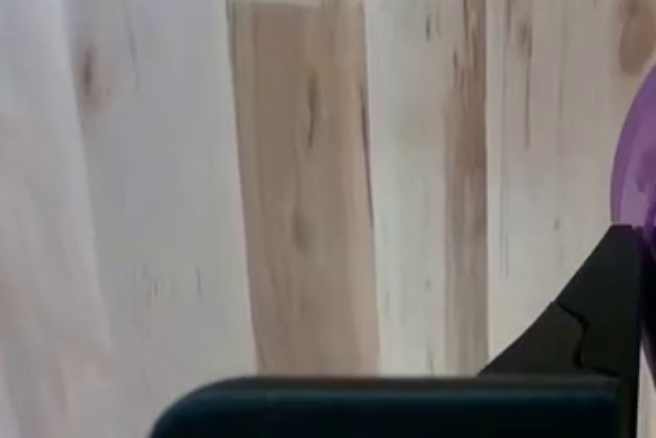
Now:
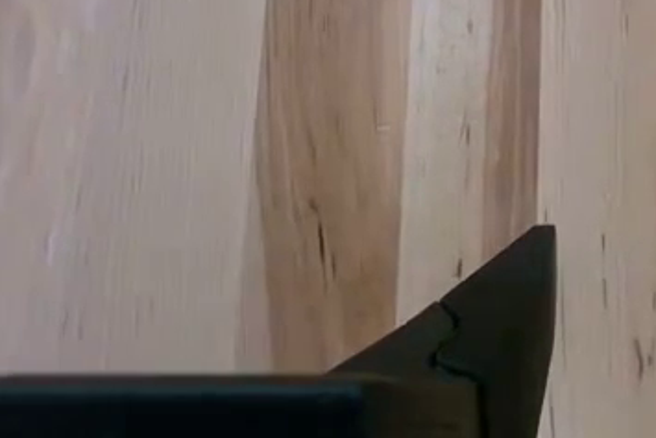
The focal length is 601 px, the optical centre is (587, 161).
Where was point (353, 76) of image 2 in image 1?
[334, 345]
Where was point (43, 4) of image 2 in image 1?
[59, 346]
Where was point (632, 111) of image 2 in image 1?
hidden
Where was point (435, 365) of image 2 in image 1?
on the gripper
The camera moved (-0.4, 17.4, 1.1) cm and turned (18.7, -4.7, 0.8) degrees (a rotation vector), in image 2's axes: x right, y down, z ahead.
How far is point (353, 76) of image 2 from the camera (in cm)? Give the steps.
Match in image 1: (334, 345)
Lens distortion: small
With the camera's turn undone = (334, 345) rotated by (-18.7, 4.7, -0.8) degrees = (357, 586)
Disparity in y = 586 − 76 = 510 px
Pixels from centre = 586 − 161 = 425 px
Depth = (focal length × move down − pixels from centre × move ahead) / disparity = (601 × 17.4 − 425 × 1.1) / 510 = (10457.4 − 467.5) / 510 = 9989.9 / 510 = 19.6 cm
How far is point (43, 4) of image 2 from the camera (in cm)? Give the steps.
Match in image 1: (59, 346)
Lens distortion: too large to triangulate
Depth ≈ 17.2 cm
